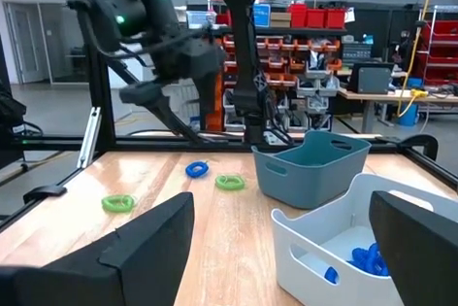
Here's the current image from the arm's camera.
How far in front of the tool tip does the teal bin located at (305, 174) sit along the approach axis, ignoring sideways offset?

~32.7 centimeters

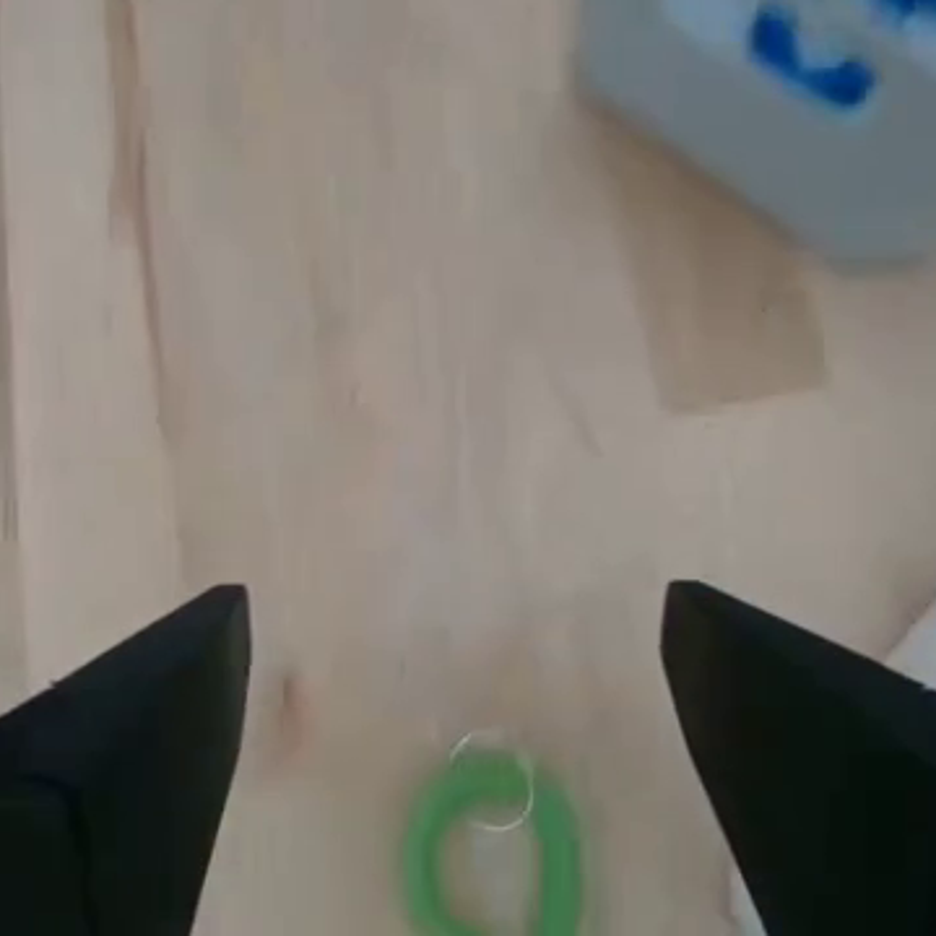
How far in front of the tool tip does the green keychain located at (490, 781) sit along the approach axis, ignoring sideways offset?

~7.4 centimeters

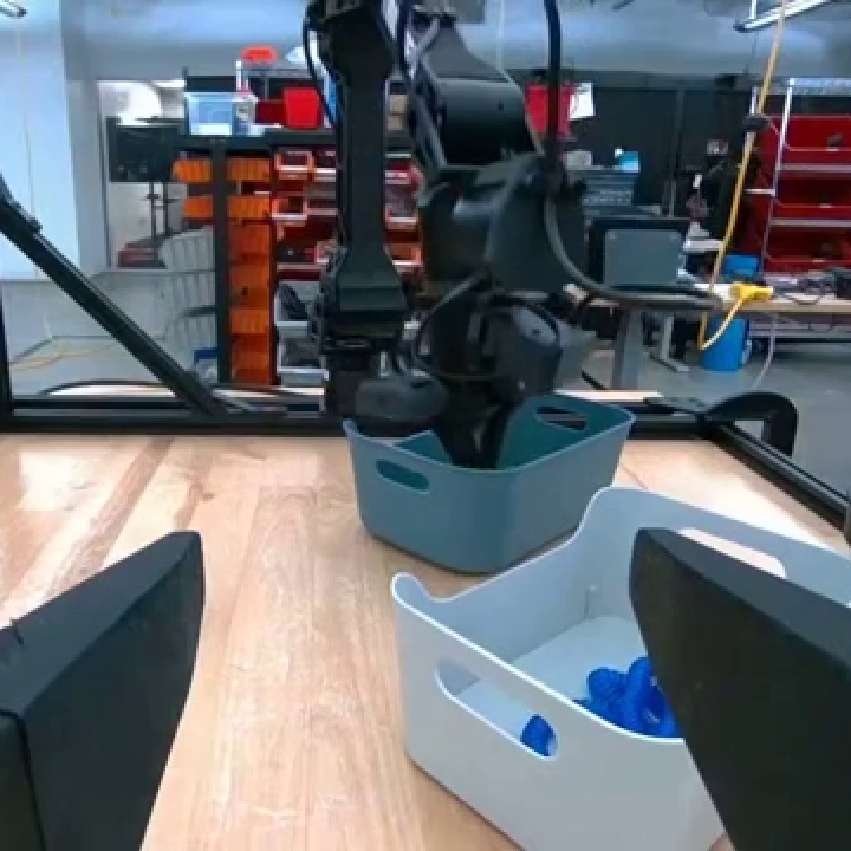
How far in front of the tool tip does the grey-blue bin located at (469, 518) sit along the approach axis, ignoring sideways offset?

~33.0 centimeters

